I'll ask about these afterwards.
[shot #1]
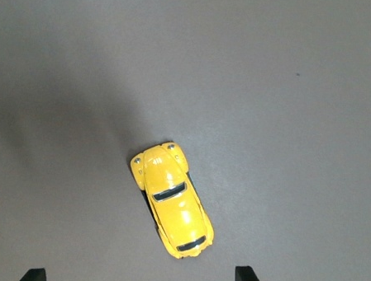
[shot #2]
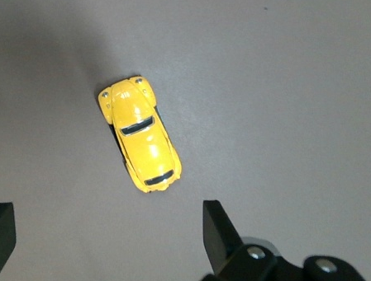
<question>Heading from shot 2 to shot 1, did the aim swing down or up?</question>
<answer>up</answer>
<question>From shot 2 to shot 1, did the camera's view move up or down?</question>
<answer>up</answer>
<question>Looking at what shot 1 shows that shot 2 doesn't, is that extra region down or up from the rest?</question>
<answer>up</answer>
